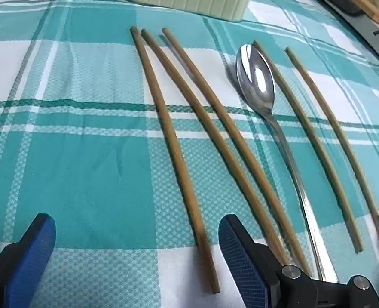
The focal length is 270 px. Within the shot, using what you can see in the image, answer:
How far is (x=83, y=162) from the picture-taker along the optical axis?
0.139 m

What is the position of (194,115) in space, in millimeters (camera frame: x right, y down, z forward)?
(4, -26, 183)

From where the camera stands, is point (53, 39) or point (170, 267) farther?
point (53, 39)

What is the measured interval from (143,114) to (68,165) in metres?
0.061

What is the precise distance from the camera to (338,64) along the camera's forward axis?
328mm

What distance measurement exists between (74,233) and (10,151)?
64mm

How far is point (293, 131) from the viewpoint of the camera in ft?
0.676

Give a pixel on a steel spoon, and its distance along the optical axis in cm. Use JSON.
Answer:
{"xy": [256, 79], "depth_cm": 20.2}

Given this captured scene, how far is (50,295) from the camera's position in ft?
0.312

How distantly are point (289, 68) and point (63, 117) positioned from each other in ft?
0.763

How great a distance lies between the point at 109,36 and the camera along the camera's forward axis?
0.213 m

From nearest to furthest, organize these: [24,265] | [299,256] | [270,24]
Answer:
[24,265]
[299,256]
[270,24]

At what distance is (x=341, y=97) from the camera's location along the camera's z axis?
10.73 inches

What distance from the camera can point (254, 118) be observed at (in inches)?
7.83

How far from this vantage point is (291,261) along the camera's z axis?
0.455 ft

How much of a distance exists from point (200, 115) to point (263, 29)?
0.207 metres

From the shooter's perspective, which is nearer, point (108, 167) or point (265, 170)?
point (108, 167)

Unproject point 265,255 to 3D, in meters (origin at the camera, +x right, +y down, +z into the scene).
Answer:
(0.028, 0.035, 0.088)
